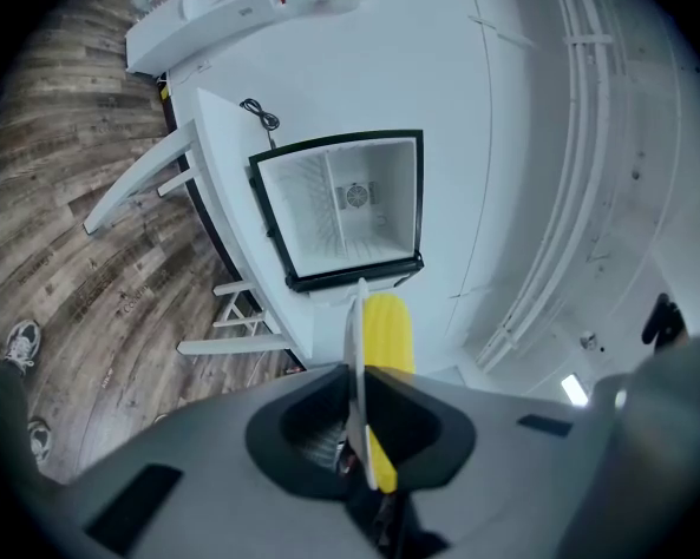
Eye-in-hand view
I'm trying to figure out how much farther back point (516, 340) is than point (326, 155). Any idea, in m? About 1.159 m further away.
How much further from the lens than point (352, 236) is point (488, 235), in m? I'd say 0.608 m.
Report the point-to-point distance between point (440, 329) and point (516, 340). Report lengths in m. About 1.000 m.
Of point (325, 250) and point (440, 329), which lies nearer to the camera? Point (325, 250) is closer to the camera.
Is distance camera to point (268, 204) smaller than 0.69 m? (yes/no) Yes.
Roughly how far is point (268, 204) from point (325, 250) in the actual scene, in m? ~0.293 m
